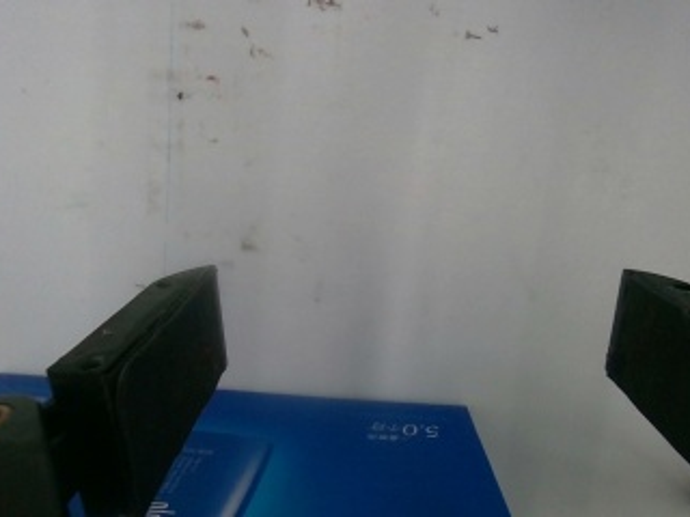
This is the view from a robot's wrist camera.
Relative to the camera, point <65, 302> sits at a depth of 24.1 centimetres.
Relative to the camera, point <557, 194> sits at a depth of 22.1 centimetres.
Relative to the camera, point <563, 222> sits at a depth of 22.3 centimetres.
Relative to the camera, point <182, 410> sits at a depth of 8.2 centimetres.
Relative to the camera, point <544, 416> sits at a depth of 24.1 centimetres.
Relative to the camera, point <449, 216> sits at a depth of 22.5 centimetres.
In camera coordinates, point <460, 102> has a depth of 21.6 centimetres.
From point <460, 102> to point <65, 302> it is 21.8 centimetres.
